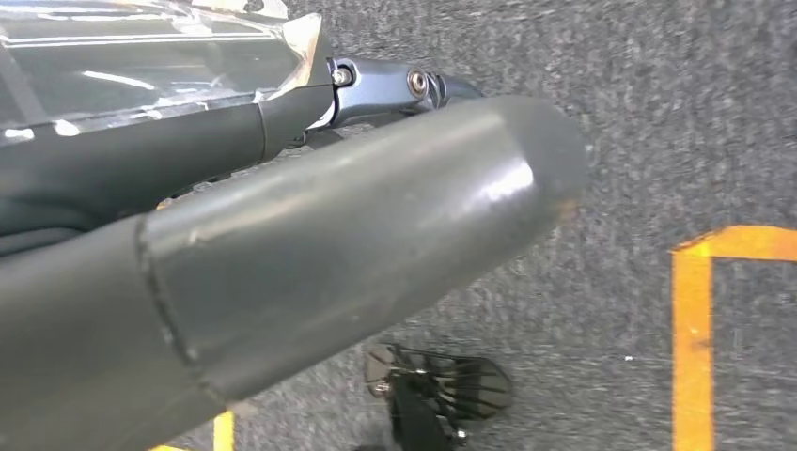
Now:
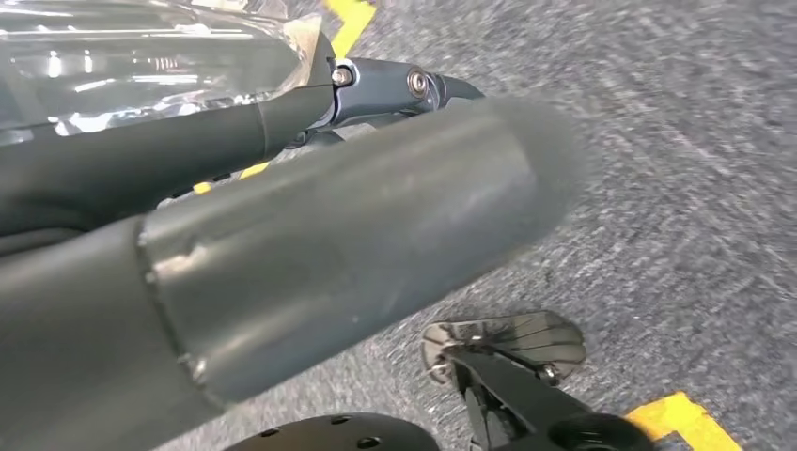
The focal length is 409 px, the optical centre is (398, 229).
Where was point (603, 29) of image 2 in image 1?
[589, 118]
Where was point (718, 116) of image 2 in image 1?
[655, 231]
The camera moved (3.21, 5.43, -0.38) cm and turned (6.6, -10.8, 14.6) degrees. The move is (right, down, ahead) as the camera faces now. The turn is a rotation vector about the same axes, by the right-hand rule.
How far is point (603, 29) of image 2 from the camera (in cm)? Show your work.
Match in image 1: (589, 118)
Lens distortion: small
Corrected for the turn = (589, 118) rotated by (-6.6, 10.8, -14.6) degrees = (651, 100)
Disparity in y = 100 - 29 = 71 px
Pixels from centre = 100 - 229 = -129 px
Depth = (focal length * move down - pixels from centre * move ahead) / disparity = (409 * 5.43 - (-129) * (-0.38)) / 71 = (2220.87 - 49.02) / 71 = 2171.85 / 71 = 30.6 cm
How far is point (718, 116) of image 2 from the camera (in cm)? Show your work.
Match in image 1: (655, 231)
Lens distortion: small
Corrected for the turn = (655, 231) rotated by (-6.6, 10.8, -14.6) degrees = (774, 196)
Disparity in y = 196 - 116 = 80 px
Pixels from centre = 196 - 229 = -33 px
Depth = (focal length * move down - pixels from centre * move ahead) / disparity = (409 * 5.43 - (-33) * (-0.38)) / 80 = (2220.87 - 12.54) / 80 = 2208.33 / 80 = 27.6 cm
